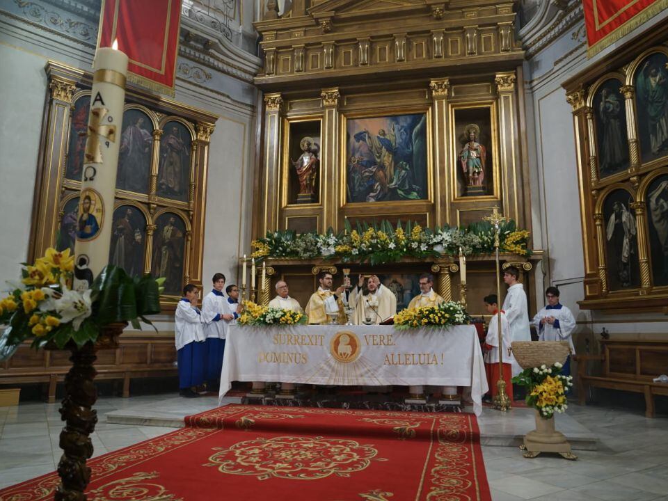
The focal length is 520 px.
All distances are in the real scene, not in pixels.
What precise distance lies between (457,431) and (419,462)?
3.34 feet

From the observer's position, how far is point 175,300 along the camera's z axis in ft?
31.9

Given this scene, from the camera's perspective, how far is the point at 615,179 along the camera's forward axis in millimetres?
7960

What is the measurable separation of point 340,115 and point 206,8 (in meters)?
3.67

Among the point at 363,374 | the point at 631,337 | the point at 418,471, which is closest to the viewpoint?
the point at 418,471

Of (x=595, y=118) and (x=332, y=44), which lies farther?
(x=332, y=44)

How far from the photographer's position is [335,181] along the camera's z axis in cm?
1089

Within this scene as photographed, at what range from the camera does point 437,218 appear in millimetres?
10236

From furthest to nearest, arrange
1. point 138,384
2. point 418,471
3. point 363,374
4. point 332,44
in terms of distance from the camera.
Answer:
point 332,44, point 138,384, point 363,374, point 418,471

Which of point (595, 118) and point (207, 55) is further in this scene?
point (207, 55)

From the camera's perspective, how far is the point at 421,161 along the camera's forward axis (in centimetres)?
1078

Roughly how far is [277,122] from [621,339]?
7.82m

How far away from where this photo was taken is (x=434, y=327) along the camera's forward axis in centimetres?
619

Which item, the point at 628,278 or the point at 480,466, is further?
the point at 628,278

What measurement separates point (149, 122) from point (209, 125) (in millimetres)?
1232

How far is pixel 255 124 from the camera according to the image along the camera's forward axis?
1163 cm

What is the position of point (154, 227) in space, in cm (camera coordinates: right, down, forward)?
(-329, -42, 959)

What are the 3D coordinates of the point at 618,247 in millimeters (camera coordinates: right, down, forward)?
(4376, -48, 7936)

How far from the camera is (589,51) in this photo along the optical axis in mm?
8059

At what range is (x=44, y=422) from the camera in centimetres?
611

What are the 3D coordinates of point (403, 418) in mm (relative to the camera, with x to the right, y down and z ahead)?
(766, 1837, 5673)

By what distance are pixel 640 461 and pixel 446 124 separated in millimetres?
7611

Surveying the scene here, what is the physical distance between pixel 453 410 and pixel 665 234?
12.9 feet
